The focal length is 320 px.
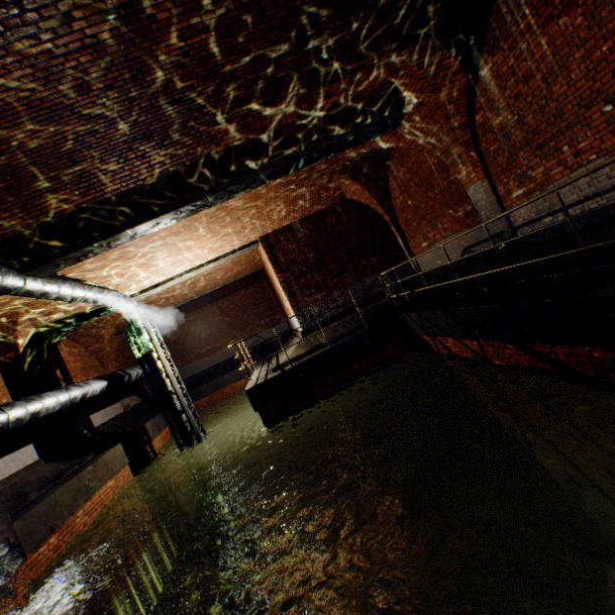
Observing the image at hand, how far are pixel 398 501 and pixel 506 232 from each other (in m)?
7.53

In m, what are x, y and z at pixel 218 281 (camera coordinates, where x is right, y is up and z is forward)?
(-4.51, 1.31, 15.95)

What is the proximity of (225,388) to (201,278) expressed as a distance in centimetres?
724

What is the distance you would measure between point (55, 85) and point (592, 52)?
23.2 ft

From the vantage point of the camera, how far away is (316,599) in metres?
7.52

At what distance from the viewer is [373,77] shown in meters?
5.92

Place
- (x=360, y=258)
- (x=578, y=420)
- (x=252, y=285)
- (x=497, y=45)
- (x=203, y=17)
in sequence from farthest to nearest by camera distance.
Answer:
(x=252, y=285)
(x=360, y=258)
(x=497, y=45)
(x=578, y=420)
(x=203, y=17)

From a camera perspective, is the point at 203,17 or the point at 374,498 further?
the point at 374,498

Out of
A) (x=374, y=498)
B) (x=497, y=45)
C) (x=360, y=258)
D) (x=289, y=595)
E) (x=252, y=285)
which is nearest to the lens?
(x=497, y=45)

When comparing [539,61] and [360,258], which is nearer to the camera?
[539,61]

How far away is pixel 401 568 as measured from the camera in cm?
737

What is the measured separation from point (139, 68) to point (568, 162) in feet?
22.2

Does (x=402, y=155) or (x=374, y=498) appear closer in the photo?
(x=374, y=498)

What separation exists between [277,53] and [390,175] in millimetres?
7240

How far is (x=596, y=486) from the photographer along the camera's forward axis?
5.11m

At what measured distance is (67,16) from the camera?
2838 mm

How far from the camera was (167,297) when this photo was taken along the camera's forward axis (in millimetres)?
14975

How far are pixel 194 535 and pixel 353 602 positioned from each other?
24.0 ft

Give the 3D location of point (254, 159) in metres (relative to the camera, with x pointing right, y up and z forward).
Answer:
(-1.09, 3.01, 6.42)

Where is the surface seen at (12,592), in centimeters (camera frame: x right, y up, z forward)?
(-529, -510, 569)

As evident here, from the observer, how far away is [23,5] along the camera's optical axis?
2.59 m

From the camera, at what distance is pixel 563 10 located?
15.1 feet

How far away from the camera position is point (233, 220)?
9730 millimetres
